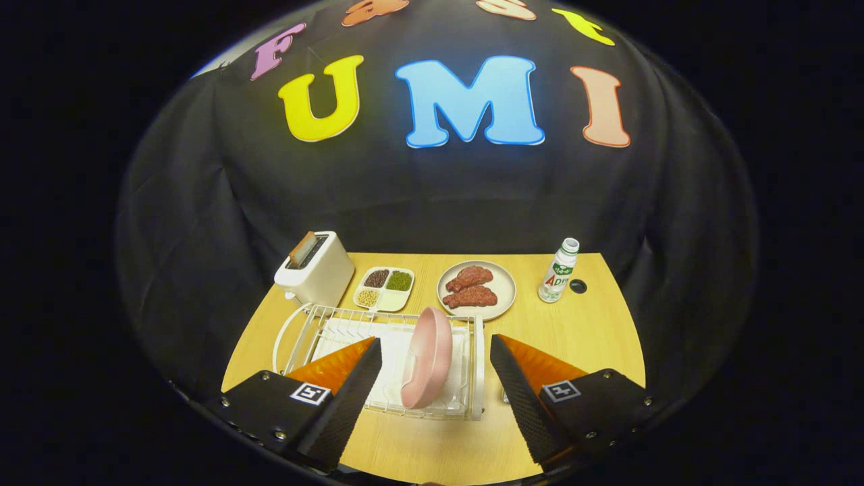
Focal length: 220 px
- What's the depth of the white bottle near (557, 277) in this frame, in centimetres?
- The depth is 43.4 centimeters.
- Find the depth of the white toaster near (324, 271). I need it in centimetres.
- Looks like 51.5 centimeters.
